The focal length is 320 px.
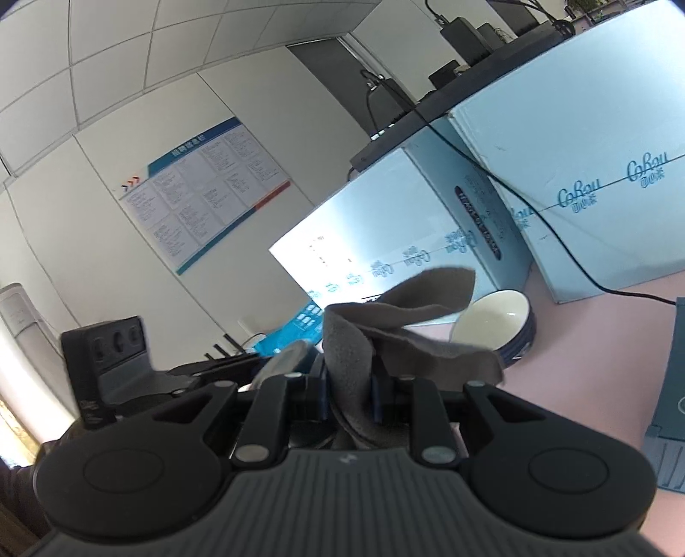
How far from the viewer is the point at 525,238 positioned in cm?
31.4

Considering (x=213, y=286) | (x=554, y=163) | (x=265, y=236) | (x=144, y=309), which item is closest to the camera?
(x=554, y=163)

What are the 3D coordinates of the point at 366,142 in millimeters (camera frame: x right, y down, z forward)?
(185, -1452, 3002)

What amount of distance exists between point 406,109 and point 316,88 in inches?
116.77

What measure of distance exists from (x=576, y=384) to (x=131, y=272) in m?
2.05

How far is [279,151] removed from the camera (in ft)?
7.82

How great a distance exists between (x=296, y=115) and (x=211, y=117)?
79.3cm

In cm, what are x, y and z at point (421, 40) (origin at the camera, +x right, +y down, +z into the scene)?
(89.0, -297.0, 293.9)

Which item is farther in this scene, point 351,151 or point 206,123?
point 351,151

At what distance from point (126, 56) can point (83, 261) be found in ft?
4.40

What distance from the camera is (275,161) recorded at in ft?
7.68

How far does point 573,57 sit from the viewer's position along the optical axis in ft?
0.53

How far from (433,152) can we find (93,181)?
2182 millimetres

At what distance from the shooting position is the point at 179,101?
193.2 centimetres

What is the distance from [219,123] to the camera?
6.939 feet

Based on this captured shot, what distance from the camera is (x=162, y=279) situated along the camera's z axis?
1.70m

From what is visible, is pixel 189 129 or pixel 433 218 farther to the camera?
pixel 189 129

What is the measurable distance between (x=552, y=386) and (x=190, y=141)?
8.082ft

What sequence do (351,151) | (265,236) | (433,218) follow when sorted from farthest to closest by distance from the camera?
1. (351,151)
2. (265,236)
3. (433,218)

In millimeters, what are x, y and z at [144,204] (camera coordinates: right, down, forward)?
(-1318, -530, 1705)

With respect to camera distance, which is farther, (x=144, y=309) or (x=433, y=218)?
(x=144, y=309)

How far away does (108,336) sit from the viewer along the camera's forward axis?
6.68 inches

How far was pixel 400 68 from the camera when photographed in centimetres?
333.9
